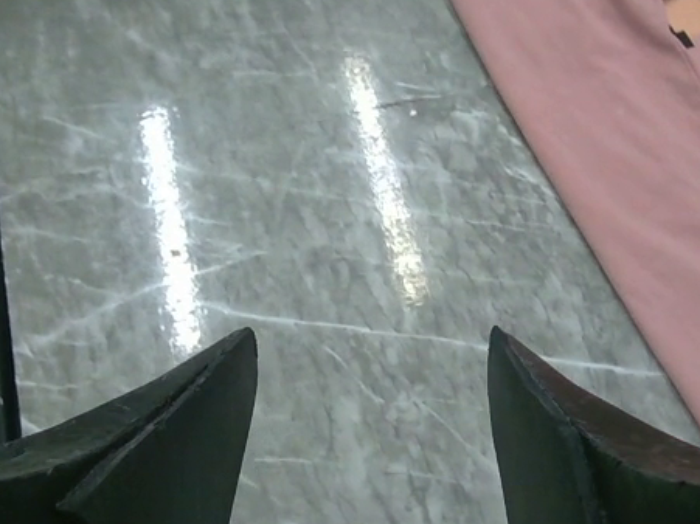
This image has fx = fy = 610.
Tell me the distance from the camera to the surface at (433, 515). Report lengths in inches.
12.7
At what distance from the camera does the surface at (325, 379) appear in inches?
13.4
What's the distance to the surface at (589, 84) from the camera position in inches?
14.9
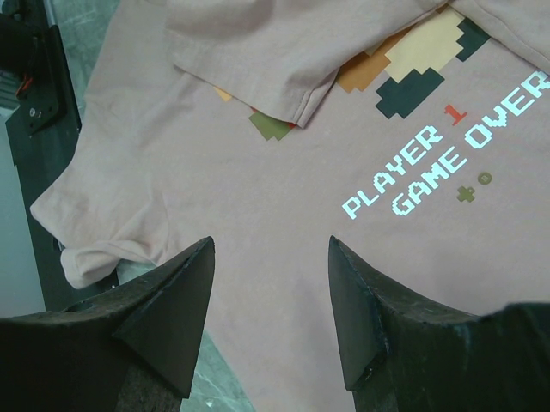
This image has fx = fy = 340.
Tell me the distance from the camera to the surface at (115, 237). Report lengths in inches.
13.5
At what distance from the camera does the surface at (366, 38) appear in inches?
9.4
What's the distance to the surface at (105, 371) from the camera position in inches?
2.4
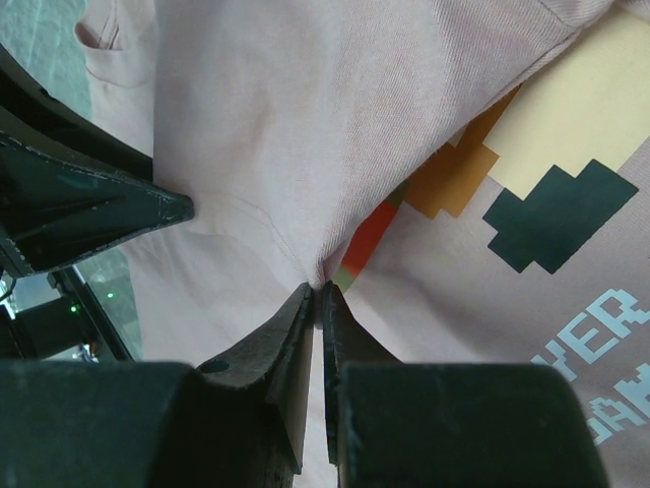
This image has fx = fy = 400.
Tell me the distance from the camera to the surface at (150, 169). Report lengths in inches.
8.6
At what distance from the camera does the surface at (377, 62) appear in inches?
4.9
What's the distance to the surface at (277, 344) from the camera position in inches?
3.4
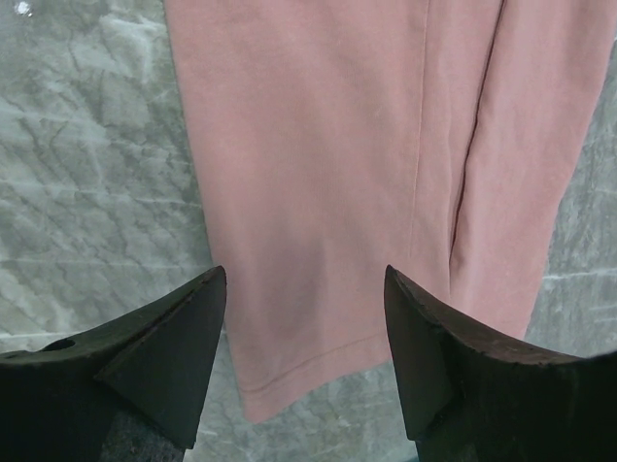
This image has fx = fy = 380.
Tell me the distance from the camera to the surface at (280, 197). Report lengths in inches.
7.6
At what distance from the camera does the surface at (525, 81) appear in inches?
8.4
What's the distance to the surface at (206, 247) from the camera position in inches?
7.7
